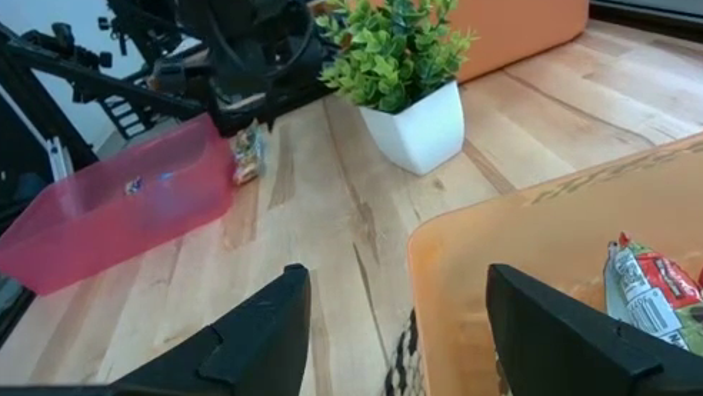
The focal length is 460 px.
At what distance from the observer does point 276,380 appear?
0.078m

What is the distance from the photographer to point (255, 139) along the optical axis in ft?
2.013

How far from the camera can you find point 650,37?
463 millimetres

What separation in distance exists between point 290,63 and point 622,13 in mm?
377

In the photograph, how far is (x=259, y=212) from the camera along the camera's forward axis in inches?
18.93

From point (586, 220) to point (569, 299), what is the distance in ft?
0.536

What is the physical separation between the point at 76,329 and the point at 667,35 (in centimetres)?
63.7

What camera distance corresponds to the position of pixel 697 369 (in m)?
0.058

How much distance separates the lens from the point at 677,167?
0.694ft

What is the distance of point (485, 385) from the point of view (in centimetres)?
22.1

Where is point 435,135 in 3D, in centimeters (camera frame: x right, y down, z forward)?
(7.1, -5.3, 39.3)

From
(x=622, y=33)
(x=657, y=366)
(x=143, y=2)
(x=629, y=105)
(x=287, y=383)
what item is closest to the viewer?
(x=657, y=366)

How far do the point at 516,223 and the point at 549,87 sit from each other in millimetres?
286

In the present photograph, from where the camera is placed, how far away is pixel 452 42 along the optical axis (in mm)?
368

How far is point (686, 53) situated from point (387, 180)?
0.295m

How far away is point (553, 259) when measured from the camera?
238 mm

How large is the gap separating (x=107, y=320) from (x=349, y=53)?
0.318 m

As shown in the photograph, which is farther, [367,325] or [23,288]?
[23,288]

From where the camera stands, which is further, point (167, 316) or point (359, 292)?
point (167, 316)

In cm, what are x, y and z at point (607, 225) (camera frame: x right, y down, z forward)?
(12.8, 1.4, 22.7)

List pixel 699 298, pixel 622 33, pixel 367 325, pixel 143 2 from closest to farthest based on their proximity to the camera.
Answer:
1. pixel 699 298
2. pixel 367 325
3. pixel 622 33
4. pixel 143 2

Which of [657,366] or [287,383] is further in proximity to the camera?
[287,383]

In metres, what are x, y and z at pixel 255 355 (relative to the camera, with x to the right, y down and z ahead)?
(-0.014, 0.023, 0.067)
